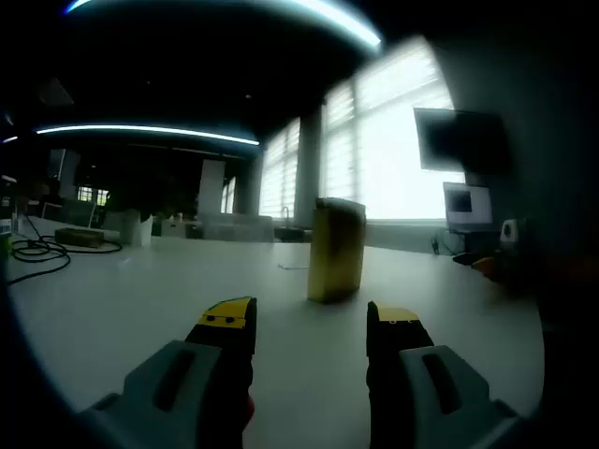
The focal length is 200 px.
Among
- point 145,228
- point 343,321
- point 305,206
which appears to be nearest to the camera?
point 343,321

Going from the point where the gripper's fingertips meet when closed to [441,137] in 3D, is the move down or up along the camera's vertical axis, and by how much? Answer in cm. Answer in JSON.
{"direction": "up", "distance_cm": 48.7}

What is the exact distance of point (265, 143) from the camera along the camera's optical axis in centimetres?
454.9

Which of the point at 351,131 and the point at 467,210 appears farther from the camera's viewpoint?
the point at 351,131

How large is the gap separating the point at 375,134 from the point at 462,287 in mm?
1896

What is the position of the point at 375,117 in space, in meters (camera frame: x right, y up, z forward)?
(0.780, 1.080, 1.855)

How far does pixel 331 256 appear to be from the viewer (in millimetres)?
298

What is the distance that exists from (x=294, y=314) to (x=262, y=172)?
4579mm

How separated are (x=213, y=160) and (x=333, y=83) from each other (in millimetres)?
3995

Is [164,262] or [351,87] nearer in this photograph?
[164,262]

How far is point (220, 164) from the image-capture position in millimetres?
5181

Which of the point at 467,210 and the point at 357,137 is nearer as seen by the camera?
the point at 467,210

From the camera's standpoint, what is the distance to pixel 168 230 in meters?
2.45

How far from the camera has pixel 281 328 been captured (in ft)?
0.68

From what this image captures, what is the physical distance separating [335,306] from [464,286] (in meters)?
0.33

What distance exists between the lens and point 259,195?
458.5 cm

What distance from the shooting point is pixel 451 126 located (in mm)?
803

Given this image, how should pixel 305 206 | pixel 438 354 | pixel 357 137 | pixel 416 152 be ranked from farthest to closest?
pixel 305 206 > pixel 357 137 > pixel 416 152 > pixel 438 354

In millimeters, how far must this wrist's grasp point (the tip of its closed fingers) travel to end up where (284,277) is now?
334

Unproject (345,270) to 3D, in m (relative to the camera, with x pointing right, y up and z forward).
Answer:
(0.072, -0.093, 0.328)

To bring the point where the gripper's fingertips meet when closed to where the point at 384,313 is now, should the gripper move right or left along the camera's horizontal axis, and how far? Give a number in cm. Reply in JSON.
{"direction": "right", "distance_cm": 4.4}

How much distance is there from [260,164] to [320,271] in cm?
478.4

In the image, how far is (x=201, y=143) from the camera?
4.21 meters

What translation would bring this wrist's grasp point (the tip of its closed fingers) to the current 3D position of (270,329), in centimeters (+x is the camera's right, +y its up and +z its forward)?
(-3.6, -8.2, 7.9)

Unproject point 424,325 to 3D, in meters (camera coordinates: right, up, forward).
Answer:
(0.158, -0.144, 0.195)

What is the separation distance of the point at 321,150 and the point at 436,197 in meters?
1.74

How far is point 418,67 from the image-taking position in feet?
4.23
